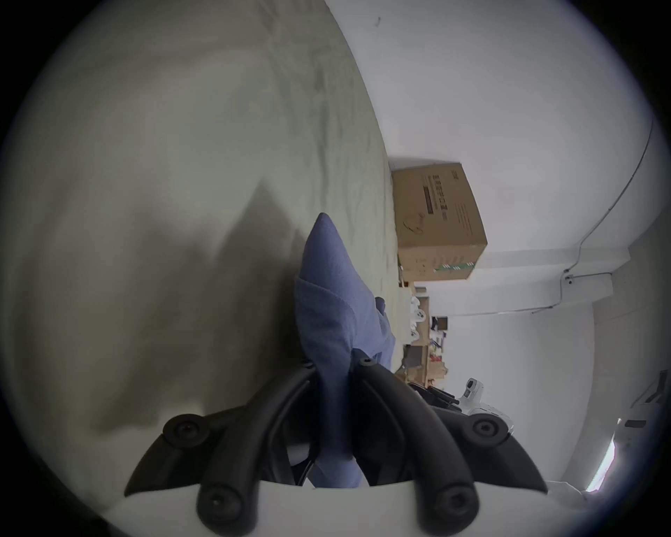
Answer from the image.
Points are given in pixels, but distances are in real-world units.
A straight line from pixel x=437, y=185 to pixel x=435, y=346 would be 232.4 centimeters long.
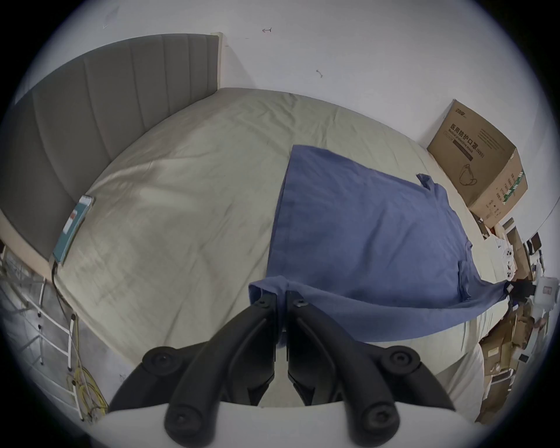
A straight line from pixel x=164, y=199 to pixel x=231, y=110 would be 44.6 centimeters long.
